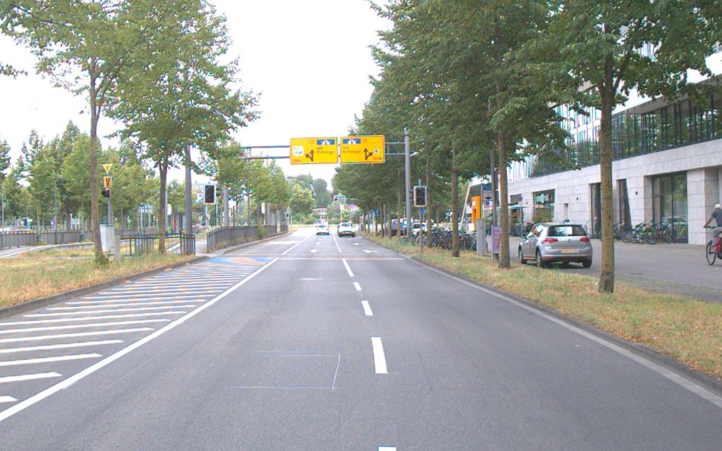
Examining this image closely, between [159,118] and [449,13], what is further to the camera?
[159,118]

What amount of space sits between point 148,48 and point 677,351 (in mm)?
18608

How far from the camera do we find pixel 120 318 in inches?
582

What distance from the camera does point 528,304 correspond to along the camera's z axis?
17.3 meters

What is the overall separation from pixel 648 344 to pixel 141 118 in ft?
89.5

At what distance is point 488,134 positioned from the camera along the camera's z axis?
98.3ft

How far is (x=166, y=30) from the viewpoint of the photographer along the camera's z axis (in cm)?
2895

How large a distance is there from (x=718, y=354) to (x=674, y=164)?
41.0m

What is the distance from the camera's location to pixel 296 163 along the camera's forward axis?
61.5 m

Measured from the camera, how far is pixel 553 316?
15.0 metres

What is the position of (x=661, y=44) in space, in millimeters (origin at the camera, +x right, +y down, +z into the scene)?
(5179, -2972, 15877)

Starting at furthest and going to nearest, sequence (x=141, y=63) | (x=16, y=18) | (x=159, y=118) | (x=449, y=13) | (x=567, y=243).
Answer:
(x=159, y=118) > (x=567, y=243) > (x=141, y=63) > (x=449, y=13) > (x=16, y=18)

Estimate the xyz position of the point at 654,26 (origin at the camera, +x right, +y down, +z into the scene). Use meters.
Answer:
(5.12, -3.33, 16.07)

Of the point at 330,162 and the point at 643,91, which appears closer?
the point at 643,91

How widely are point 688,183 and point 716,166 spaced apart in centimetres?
220

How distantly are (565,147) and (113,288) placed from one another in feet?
43.5

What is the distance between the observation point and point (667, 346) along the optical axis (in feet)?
33.7

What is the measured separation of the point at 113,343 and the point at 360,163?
50.6 meters

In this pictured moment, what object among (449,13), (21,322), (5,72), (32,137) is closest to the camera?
(21,322)

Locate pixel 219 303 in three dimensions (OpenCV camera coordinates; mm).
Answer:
(-2760, 1440, 17687)

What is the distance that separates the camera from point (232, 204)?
60521mm

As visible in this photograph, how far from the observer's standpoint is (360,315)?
49.2 feet
